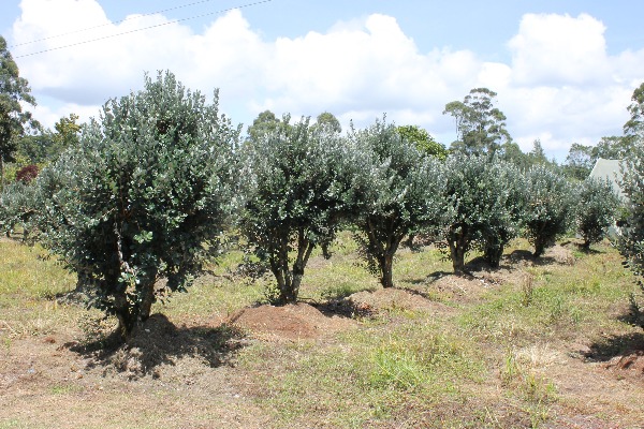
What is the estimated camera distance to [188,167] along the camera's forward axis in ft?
27.0

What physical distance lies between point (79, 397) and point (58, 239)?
2349 mm

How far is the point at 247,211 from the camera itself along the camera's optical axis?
10.4 metres

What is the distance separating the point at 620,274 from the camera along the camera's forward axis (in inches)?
722

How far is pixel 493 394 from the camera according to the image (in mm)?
6938

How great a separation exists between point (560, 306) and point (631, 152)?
4.46 metres

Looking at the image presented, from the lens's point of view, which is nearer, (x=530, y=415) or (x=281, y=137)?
(x=530, y=415)

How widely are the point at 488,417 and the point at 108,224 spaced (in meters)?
5.85

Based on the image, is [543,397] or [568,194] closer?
[543,397]

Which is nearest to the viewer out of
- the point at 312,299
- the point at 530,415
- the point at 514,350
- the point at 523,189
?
the point at 530,415

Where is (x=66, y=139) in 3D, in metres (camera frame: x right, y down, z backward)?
(-16.11, -4.69, -34.53)

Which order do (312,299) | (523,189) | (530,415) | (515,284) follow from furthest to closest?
(523,189) > (515,284) > (312,299) > (530,415)

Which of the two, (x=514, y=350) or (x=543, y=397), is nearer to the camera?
(x=543, y=397)

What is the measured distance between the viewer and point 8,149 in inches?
1238

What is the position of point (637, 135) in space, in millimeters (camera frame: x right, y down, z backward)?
(5822, -1458, -10141)

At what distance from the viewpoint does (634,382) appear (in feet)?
25.1

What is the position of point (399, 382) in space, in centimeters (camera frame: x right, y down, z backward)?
(103, 222, -724)

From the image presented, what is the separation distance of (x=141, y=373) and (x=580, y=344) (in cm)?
761

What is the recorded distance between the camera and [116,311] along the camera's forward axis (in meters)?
8.72

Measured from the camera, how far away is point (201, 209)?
841 cm

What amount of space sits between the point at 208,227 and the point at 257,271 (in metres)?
3.07

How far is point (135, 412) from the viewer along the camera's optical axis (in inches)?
260

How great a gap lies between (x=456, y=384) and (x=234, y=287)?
936cm
